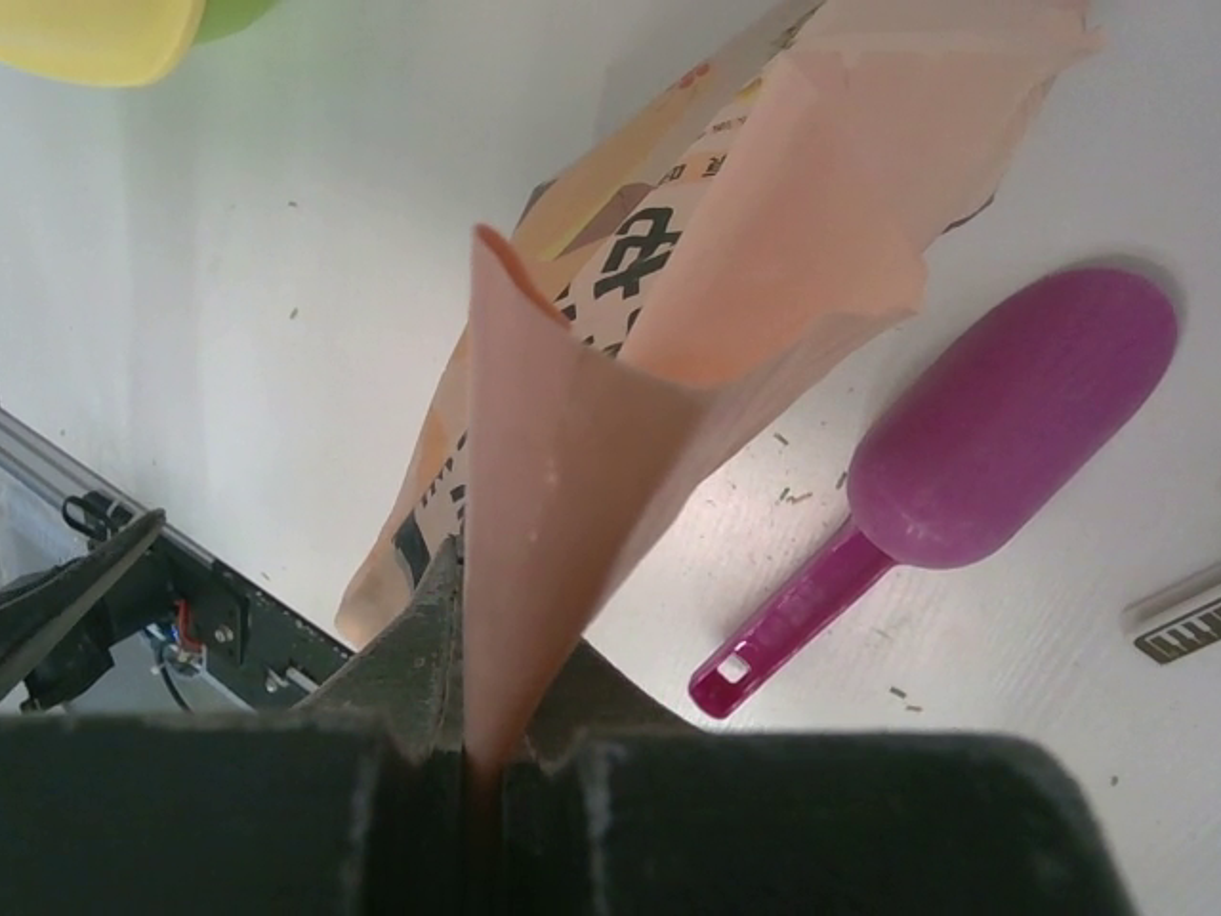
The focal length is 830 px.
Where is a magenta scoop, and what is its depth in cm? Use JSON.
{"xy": [1048, 373], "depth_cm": 26.2}
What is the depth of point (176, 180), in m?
0.504
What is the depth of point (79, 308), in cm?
62.0
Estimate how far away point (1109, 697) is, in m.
0.301
